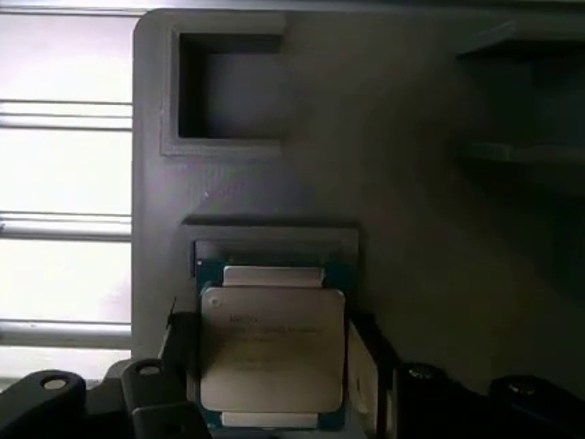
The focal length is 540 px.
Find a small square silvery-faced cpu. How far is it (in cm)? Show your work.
Position in the image: (273, 318)
Edges: (267, 428), (273, 264)
Apparent size = √((273 − 267)² + (428 − 264)²) = 164 px
Real size ≈ 4.8 cm
Depth = focal length × real size / apparent size = 540 × 4.8 / 164 = 15.8 cm
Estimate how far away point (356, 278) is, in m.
0.185
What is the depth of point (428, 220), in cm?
18.4
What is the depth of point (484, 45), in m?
0.159
